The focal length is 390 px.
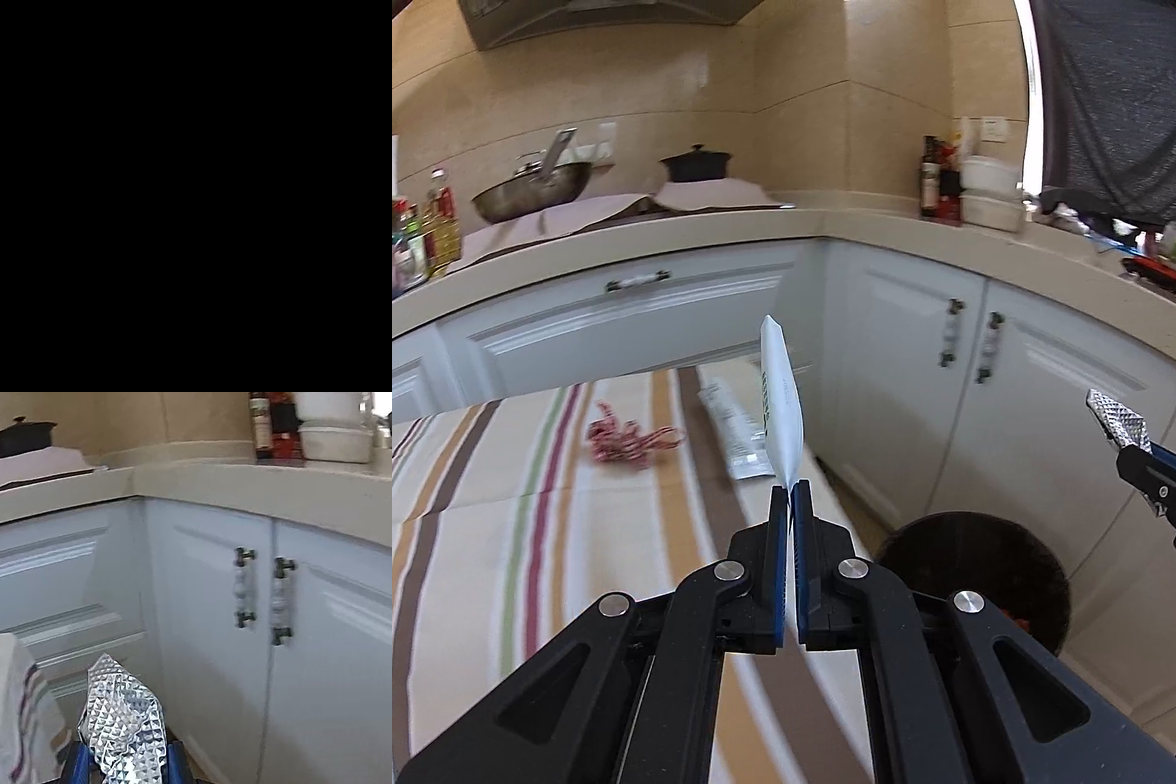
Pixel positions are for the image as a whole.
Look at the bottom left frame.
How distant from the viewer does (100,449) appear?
1.27m

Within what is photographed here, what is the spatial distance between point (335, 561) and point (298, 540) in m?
0.06

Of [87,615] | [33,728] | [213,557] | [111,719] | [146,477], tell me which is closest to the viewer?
[111,719]

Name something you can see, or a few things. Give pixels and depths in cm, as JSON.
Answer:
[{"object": "crumpled silver foil wrapper", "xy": [127, 748], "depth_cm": 11.0}]

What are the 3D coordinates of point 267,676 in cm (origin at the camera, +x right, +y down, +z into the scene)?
(11.1, 13.1, 57.7)

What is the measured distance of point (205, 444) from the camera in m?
0.92

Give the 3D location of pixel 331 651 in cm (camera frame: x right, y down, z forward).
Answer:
(16.7, 7.1, 45.0)

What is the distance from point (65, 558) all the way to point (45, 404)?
714 mm

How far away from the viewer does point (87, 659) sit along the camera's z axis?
854 mm

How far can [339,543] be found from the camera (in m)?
0.40

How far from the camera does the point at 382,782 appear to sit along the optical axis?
1.281 ft

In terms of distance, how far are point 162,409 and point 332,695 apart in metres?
0.73

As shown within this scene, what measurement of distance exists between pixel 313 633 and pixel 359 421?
1.992 feet

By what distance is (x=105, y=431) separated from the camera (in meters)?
1.19

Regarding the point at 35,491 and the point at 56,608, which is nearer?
the point at 35,491

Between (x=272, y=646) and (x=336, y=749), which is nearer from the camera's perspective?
(x=336, y=749)

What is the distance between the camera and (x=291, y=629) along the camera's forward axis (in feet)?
1.67

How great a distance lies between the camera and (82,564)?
0.79m
